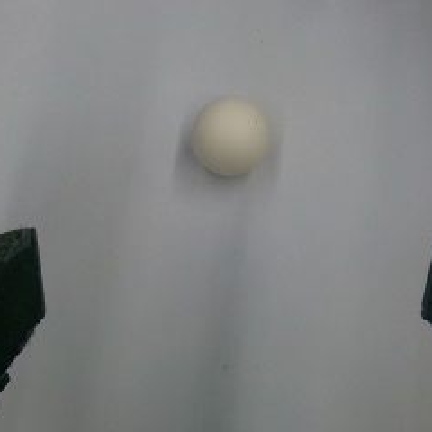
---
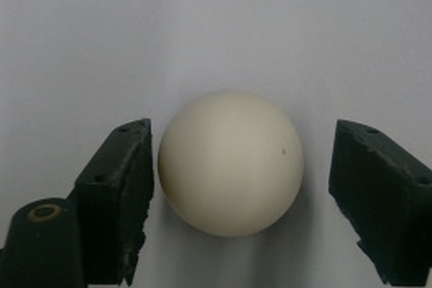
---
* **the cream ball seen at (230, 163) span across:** 0.033m
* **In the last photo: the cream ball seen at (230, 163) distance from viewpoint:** 0.075m
